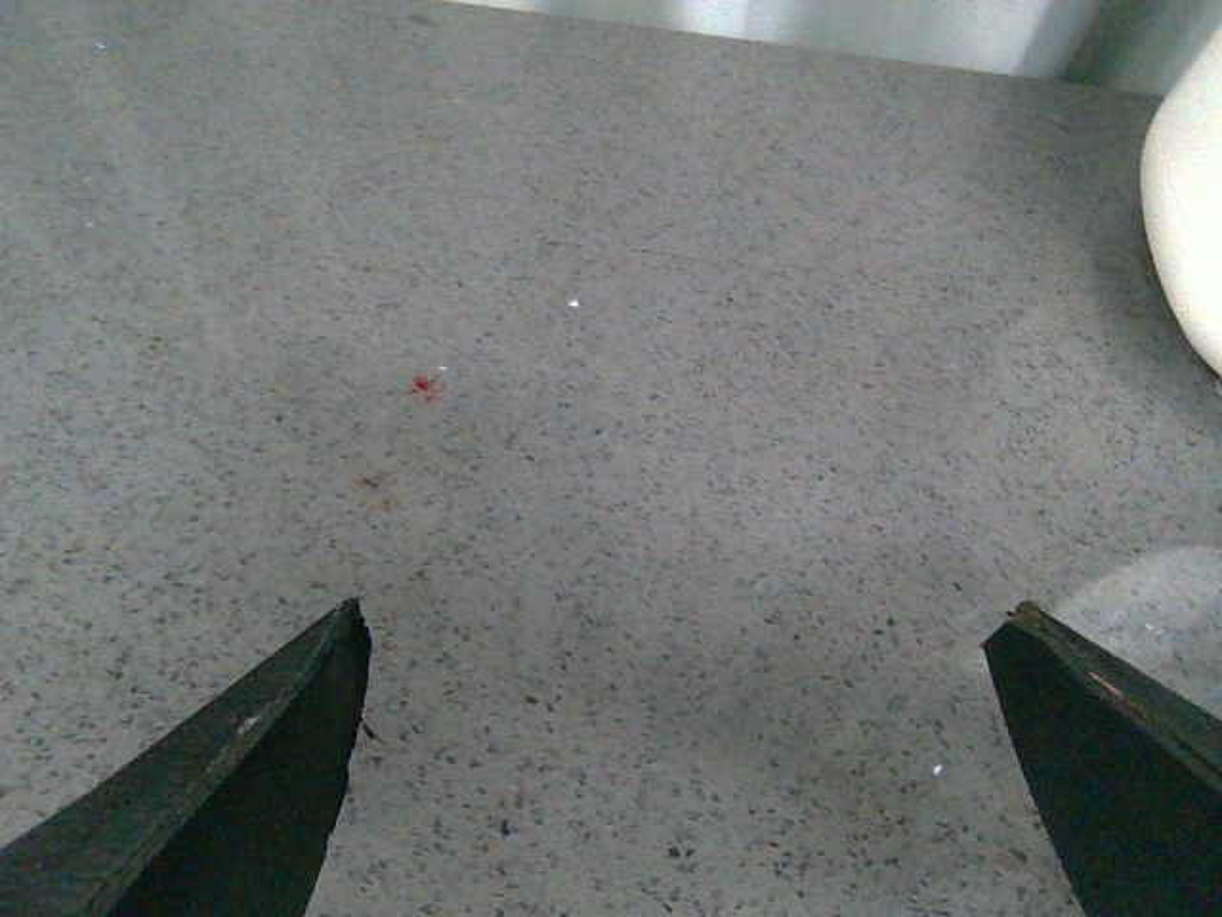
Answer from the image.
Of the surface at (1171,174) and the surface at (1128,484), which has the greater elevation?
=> surface at (1171,174)
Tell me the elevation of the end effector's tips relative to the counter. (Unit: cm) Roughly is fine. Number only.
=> 12
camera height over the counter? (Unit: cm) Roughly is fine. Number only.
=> 21
